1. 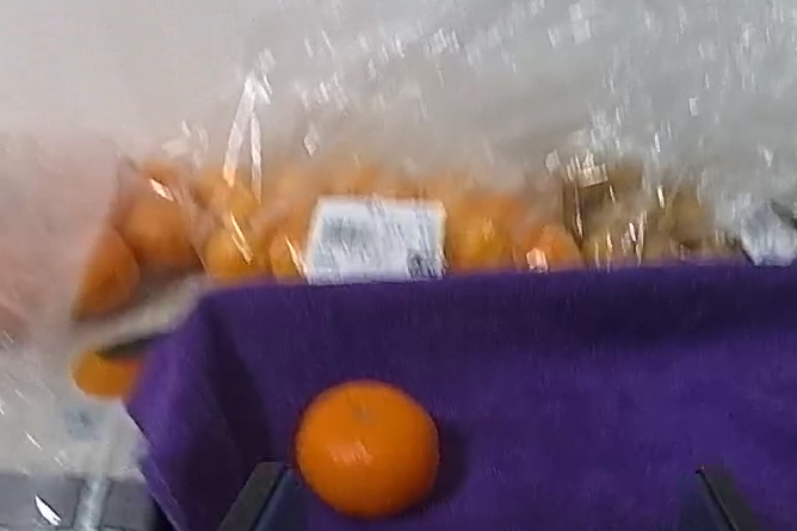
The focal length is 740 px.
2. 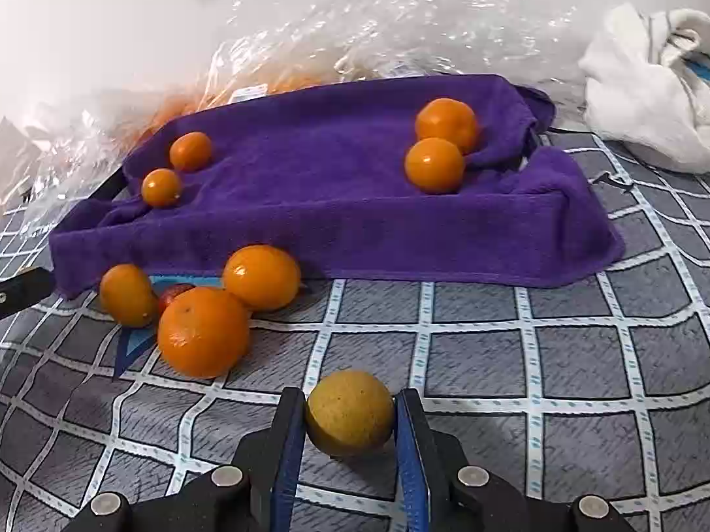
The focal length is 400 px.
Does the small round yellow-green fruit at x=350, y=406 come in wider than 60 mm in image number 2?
No.
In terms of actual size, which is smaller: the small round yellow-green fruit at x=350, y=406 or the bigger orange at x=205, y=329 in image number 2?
The small round yellow-green fruit.
